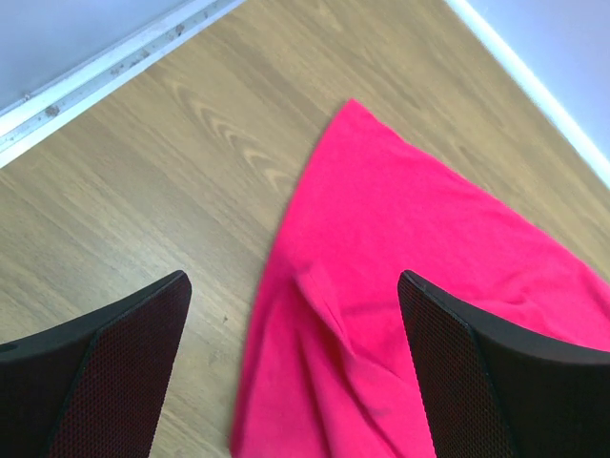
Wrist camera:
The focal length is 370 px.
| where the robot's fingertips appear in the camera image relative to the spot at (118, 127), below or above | Below. |
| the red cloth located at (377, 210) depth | 31.7 cm. |
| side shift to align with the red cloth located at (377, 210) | Right 6.6 cm. |
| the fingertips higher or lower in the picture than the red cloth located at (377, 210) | Lower. |
